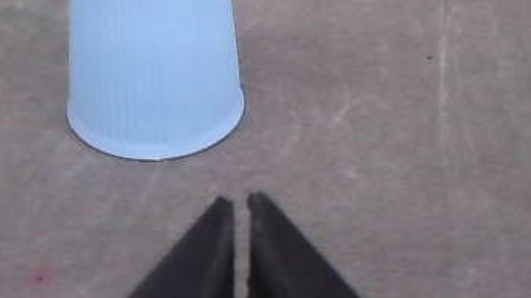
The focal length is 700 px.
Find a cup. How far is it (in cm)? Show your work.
Location: (155, 72)
Endpoints: (69, 11), (231, 11)
Size in pixels = 231 - 69 = 162 px
True size: about 6.9 cm
Depth = focal length * true size / size in pixels = 700 * 6.9 / 162 = 29.8 cm
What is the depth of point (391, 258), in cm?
26.5
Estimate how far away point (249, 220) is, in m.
0.112
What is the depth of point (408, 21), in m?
0.415
